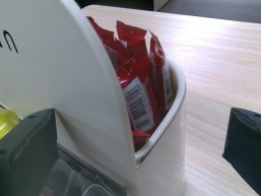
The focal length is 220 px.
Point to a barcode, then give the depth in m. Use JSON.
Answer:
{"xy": [134, 104], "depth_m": 0.111}

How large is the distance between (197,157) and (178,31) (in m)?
0.265

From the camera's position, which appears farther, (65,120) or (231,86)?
(231,86)

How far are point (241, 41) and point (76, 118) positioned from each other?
1.168 feet

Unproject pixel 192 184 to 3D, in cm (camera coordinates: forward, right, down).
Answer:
(21.6, 6.1, 8.5)

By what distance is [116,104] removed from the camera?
0.063m

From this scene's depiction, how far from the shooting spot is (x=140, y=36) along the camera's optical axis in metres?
0.124

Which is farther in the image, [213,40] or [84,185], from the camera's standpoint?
[213,40]

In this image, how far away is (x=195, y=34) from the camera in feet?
1.319

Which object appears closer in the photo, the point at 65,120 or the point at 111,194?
the point at 65,120

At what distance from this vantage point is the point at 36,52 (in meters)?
0.075

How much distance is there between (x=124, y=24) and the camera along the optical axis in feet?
0.438

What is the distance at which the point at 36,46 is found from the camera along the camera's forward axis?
0.073m

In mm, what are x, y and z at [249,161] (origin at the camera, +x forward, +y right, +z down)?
(83, 45, 24)

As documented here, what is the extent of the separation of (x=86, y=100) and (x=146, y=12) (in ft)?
1.562

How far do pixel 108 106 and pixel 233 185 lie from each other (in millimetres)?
195

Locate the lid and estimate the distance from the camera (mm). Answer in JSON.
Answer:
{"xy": [40, 61], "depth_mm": 76}

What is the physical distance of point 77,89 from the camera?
0.230 feet

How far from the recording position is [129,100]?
0.109 m
